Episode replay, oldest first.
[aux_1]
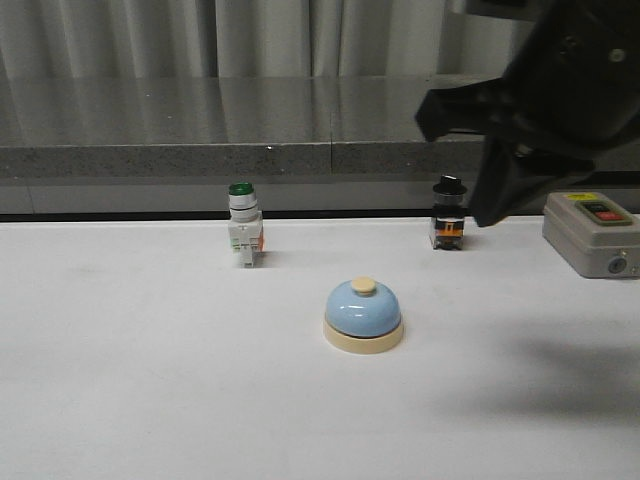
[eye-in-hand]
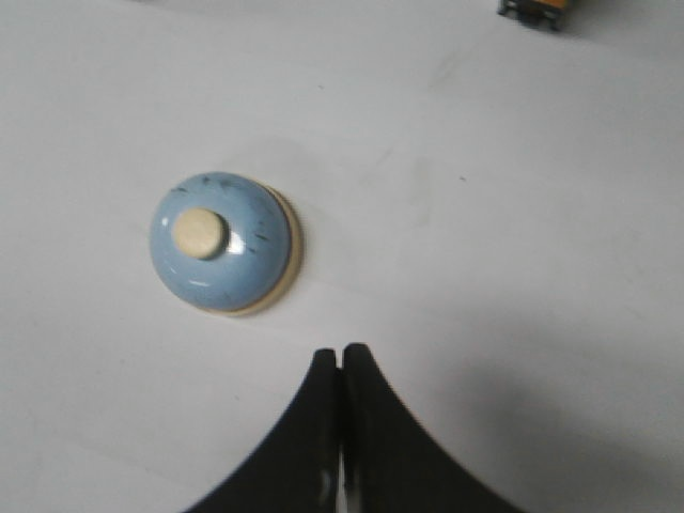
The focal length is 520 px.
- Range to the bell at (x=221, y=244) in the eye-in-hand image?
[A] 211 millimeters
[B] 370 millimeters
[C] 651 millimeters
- A
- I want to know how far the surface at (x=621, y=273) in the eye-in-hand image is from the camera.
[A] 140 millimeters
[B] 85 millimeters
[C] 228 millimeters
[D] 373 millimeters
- C
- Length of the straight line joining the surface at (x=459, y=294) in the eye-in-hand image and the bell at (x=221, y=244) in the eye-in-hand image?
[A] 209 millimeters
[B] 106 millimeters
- B
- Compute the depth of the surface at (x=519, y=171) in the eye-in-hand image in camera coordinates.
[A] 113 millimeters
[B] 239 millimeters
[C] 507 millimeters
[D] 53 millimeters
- B
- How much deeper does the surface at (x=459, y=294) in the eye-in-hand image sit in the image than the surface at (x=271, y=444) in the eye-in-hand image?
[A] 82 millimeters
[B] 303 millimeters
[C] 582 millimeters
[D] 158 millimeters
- D
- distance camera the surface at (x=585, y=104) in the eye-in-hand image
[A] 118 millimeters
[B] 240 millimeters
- B
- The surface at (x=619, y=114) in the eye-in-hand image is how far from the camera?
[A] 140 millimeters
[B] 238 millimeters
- B
